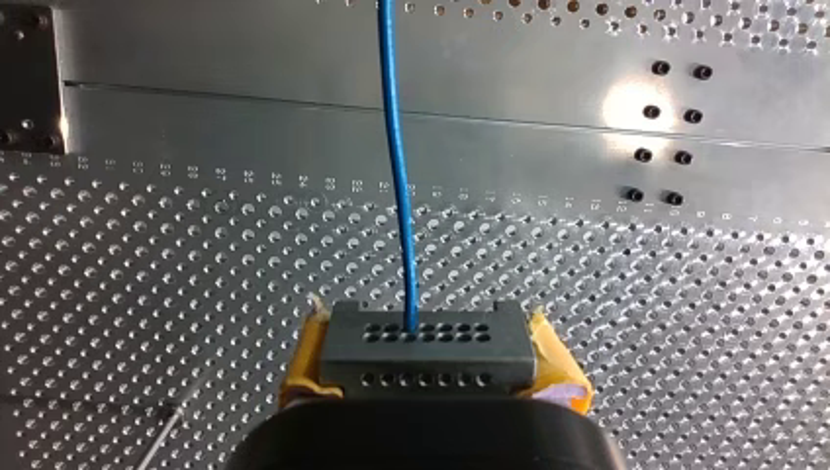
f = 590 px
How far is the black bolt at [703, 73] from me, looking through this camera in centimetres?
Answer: around 41.3 cm
